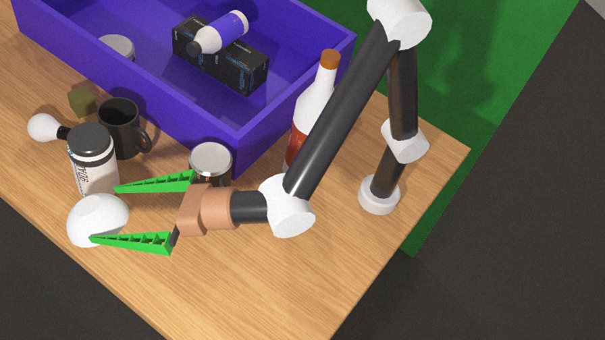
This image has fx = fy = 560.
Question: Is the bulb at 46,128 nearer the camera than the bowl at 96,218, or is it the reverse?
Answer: bowl

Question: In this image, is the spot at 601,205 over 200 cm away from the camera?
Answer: yes

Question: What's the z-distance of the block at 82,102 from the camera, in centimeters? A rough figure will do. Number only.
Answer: 108

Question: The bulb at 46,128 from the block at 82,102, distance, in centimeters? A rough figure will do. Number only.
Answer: 9

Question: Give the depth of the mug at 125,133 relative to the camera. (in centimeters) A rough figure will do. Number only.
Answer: 100

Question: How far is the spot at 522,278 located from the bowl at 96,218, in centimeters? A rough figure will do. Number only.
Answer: 179

